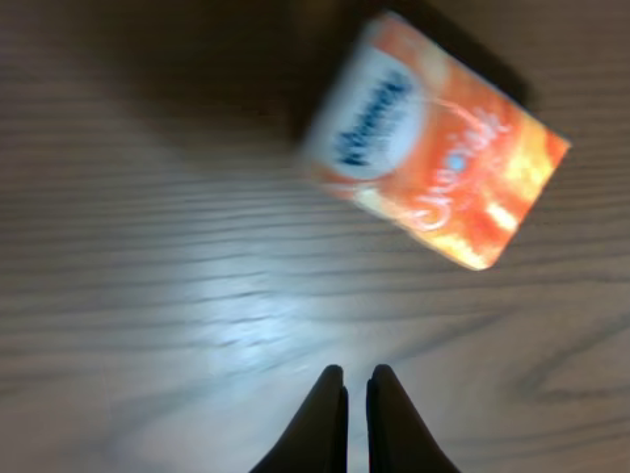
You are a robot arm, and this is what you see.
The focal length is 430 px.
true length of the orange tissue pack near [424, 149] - 74 mm
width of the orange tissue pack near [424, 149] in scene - 49 mm
